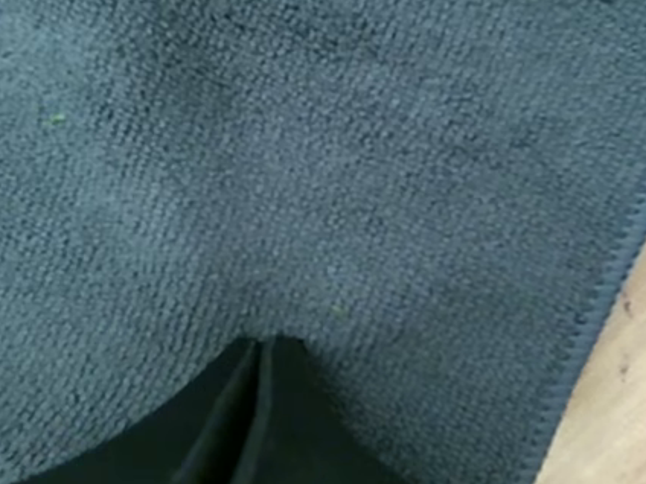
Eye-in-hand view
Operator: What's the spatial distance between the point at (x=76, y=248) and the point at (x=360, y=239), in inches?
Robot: 2.3 in.
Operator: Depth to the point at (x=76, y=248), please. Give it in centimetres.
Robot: 12.1 cm.
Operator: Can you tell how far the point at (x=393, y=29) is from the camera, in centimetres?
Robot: 10.8 cm.
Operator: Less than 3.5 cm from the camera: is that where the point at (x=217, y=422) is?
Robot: No.
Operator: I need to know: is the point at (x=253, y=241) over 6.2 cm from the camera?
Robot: Yes.
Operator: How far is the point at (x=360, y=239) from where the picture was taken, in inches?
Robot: 4.4 in.
